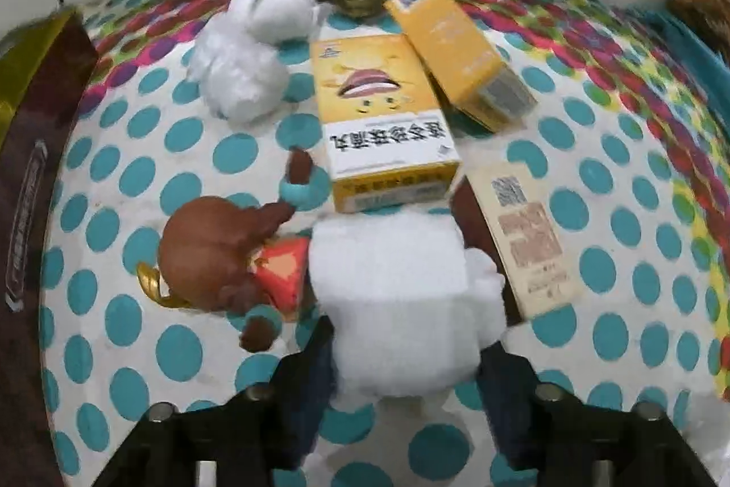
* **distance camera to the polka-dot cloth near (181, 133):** 0.16m.
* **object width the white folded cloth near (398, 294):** 0.06m.
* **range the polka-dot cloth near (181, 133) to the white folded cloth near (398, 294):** 0.15m.
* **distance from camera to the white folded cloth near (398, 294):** 0.10m.
